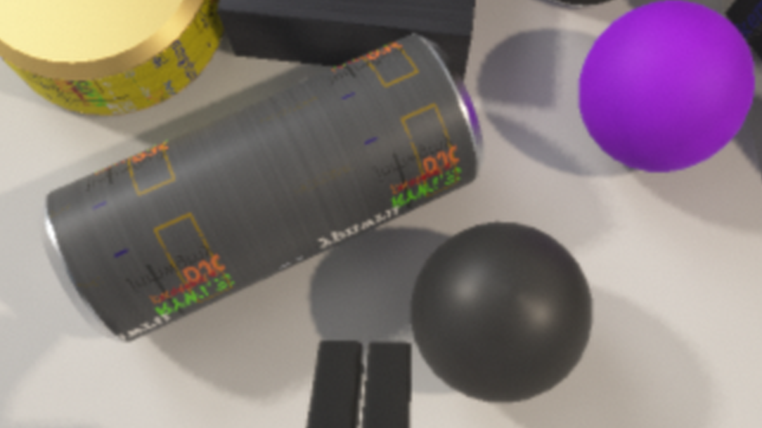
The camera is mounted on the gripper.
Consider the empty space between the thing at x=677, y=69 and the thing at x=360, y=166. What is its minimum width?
3.9cm
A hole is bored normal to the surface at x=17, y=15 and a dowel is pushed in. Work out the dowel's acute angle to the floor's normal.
0°
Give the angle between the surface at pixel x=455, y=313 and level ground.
37°
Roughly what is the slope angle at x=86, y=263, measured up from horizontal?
19°
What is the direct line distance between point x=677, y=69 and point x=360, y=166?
10.1cm
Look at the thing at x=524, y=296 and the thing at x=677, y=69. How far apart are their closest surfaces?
4.1cm
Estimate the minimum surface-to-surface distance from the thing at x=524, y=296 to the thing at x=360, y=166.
1.6cm
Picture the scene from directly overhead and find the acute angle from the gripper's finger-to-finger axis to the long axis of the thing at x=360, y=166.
28°
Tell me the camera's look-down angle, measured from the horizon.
71°
